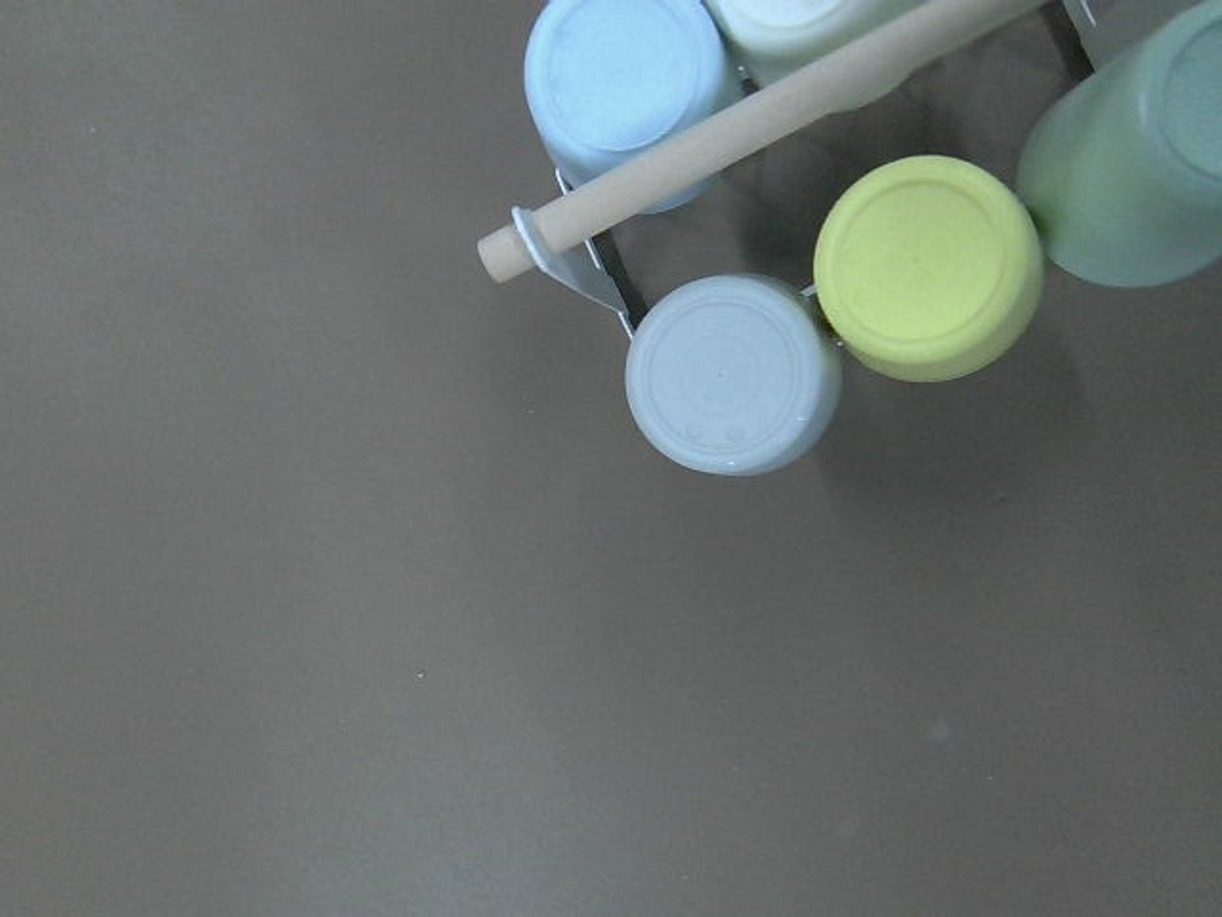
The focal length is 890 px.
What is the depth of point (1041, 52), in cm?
37.8
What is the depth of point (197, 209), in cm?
44.9
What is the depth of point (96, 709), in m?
0.486
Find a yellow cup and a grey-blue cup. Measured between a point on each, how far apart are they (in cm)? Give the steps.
Yellow cup: pixel (930, 270), depth ≈ 24.3 cm
Grey-blue cup: pixel (734, 375), depth ≈ 25.5 cm
Difference across the image ≈ 5.9 cm
Depth difference = 25.5 - 24.3 = 1.2 cm
Distance = √(difference across the image² + depth difference²) = √(5.9² + 1.2²) = 6.0 cm
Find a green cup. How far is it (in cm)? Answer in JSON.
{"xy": [1129, 165], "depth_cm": 24.1}
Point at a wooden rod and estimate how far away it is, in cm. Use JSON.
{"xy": [764, 130], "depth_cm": 23.5}
